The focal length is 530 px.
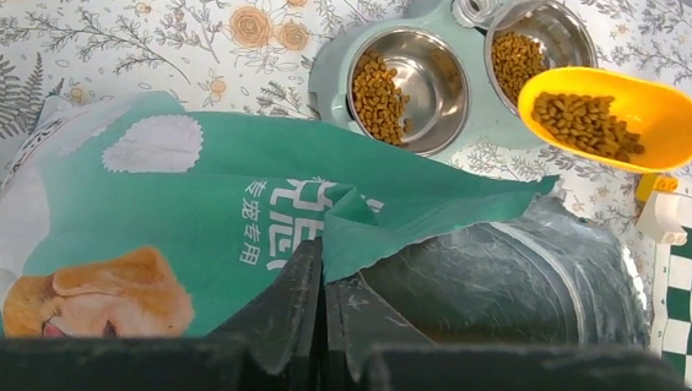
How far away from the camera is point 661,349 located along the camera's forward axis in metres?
0.610

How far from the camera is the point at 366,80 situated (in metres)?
0.493

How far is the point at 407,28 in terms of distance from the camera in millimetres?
479

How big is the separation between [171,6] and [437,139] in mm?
269

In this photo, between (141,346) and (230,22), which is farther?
(230,22)

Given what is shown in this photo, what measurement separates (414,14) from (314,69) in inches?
4.66

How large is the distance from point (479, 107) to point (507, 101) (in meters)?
0.031

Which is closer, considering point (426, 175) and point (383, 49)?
point (426, 175)

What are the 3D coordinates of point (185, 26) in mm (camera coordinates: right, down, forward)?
(-144, -152, 465)

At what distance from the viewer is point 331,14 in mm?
512

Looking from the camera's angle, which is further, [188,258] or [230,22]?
[230,22]

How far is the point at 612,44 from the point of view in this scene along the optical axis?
2.069 feet

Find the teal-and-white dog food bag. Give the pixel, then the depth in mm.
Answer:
(177,218), 169 mm

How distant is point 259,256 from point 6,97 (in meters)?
0.367

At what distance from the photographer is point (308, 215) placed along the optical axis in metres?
0.157

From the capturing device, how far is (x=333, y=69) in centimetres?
46.7

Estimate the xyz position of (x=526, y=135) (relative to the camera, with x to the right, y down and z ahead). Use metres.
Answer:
(0.183, -0.061, 0.538)

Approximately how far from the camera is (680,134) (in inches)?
13.71
